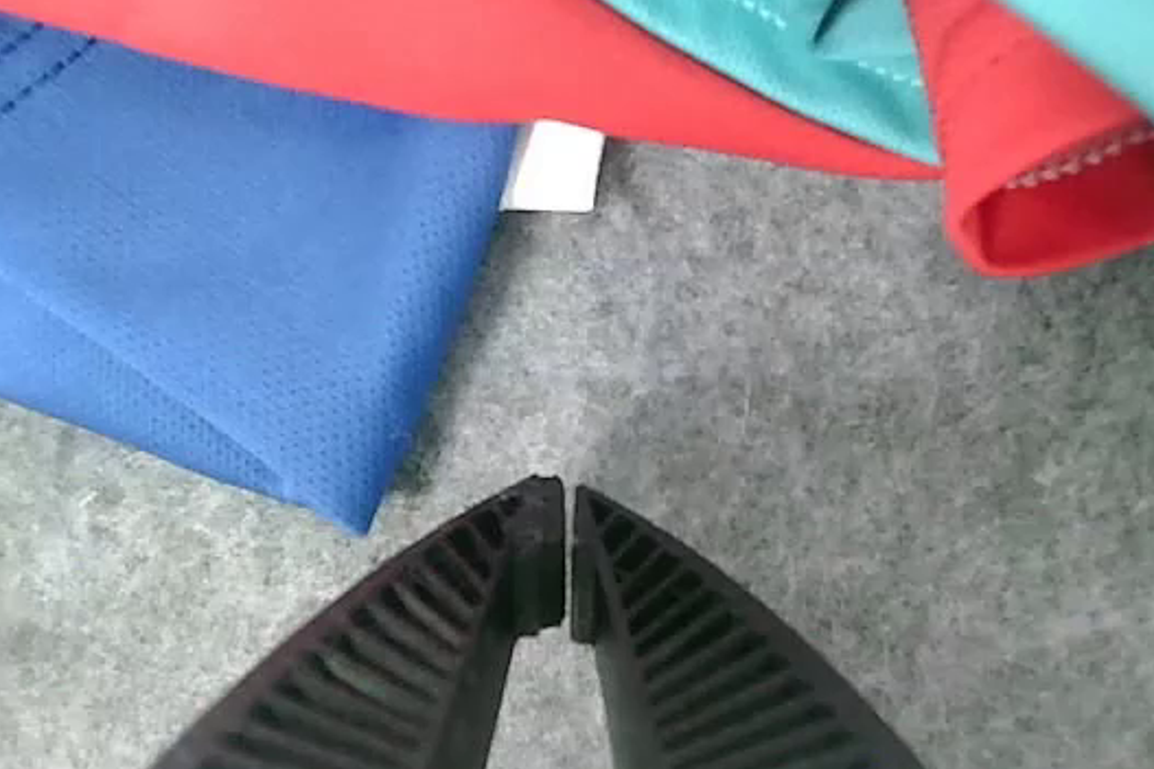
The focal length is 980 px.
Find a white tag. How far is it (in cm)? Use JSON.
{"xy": [557, 154], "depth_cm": 13.6}
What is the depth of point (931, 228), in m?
0.134
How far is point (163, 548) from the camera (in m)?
0.148
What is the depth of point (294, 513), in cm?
14.6
